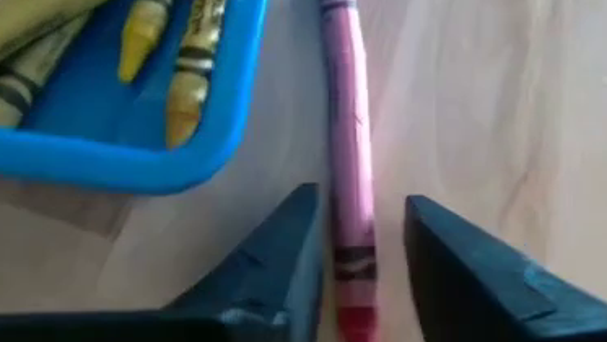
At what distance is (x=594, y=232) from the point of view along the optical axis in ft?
0.39

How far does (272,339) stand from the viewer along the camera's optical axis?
5.3 cm

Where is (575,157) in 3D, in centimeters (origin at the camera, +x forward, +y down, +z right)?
(12.3, -0.3, 6.5)

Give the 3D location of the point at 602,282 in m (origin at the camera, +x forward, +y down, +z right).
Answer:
(0.116, 0.025, 0.066)

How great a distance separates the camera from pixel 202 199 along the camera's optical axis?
0.373ft

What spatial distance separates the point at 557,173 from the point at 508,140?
14 mm

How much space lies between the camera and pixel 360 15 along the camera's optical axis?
12.8cm

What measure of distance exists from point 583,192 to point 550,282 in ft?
0.20

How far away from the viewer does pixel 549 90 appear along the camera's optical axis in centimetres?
12.7

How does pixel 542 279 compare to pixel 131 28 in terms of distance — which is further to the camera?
pixel 131 28

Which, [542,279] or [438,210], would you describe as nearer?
[542,279]

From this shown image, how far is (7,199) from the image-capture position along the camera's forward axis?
11.0cm

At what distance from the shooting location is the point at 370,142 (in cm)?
11.9

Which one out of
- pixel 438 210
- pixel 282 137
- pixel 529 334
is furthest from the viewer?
pixel 282 137

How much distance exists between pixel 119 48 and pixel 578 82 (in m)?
0.11

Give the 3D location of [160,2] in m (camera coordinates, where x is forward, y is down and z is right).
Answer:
(0.113, -0.037, -0.031)

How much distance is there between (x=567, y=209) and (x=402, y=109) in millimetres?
44

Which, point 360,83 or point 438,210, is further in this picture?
point 360,83

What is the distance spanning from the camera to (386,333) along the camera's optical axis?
0.361ft

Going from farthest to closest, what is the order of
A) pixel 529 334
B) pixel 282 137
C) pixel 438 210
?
pixel 282 137 → pixel 438 210 → pixel 529 334

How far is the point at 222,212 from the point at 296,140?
23mm

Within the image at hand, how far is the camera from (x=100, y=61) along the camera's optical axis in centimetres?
11.3

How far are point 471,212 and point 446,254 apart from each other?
4.0 cm
